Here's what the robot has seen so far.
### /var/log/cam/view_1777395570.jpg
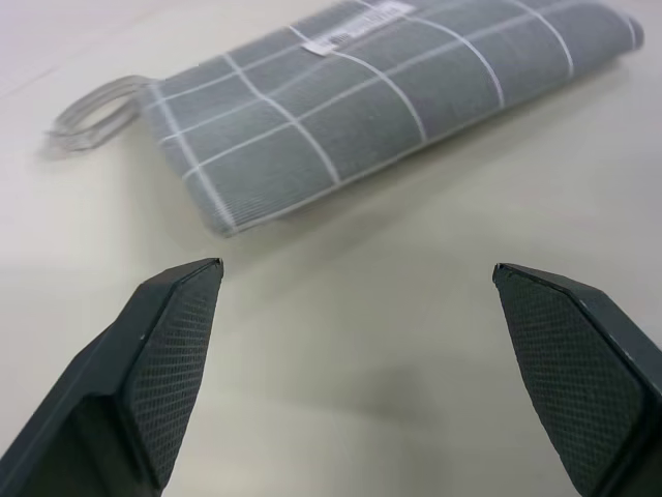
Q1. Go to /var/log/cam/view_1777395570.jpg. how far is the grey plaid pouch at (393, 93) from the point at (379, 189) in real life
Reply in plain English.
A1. ~36mm

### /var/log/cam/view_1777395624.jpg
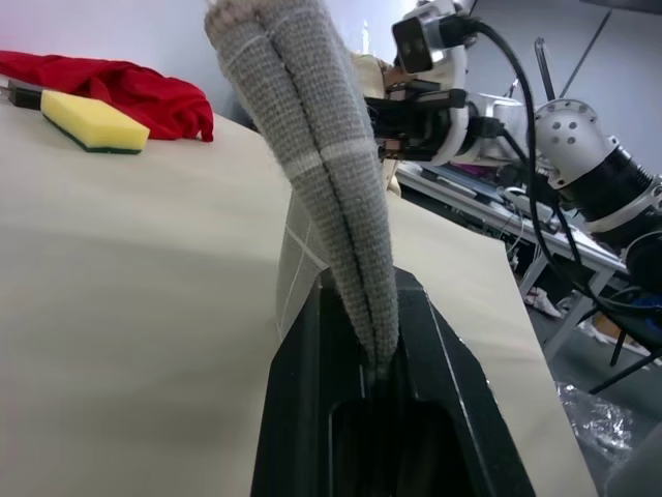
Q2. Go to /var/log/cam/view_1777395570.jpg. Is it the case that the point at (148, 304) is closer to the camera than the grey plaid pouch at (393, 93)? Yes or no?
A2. yes

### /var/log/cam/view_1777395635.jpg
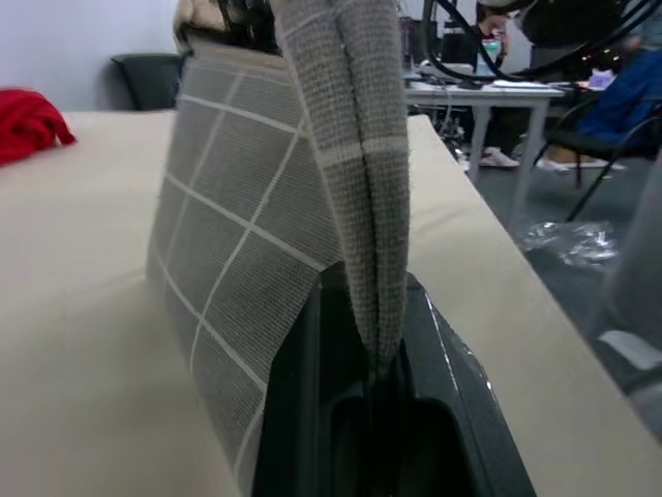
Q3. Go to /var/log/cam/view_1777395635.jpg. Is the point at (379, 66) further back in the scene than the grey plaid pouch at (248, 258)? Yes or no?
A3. no

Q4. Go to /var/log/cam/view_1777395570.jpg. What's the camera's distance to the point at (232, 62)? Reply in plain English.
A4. It's roughly 202mm from the lens.

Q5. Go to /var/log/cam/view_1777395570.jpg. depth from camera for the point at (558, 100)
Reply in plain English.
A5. Its depth is about 171mm.

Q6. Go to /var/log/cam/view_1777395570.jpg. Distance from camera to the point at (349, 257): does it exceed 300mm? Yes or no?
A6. no

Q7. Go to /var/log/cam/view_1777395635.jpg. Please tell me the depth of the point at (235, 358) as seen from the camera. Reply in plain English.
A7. I'd estimate 125mm.

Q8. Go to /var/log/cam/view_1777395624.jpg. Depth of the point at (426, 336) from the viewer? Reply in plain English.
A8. I'd say 64mm.

